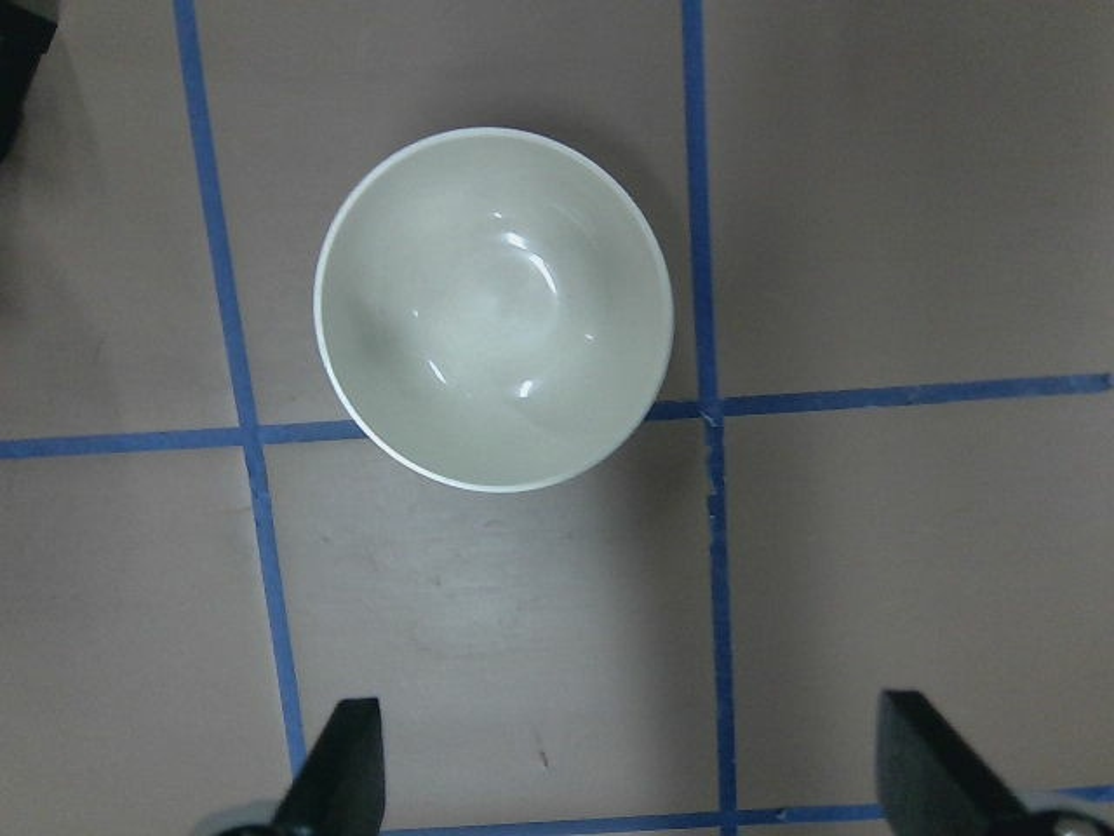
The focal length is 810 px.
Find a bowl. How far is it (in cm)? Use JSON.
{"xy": [493, 300], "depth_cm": 40.6}
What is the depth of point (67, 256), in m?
0.40
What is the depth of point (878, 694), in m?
0.45
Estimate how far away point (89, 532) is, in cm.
42.8
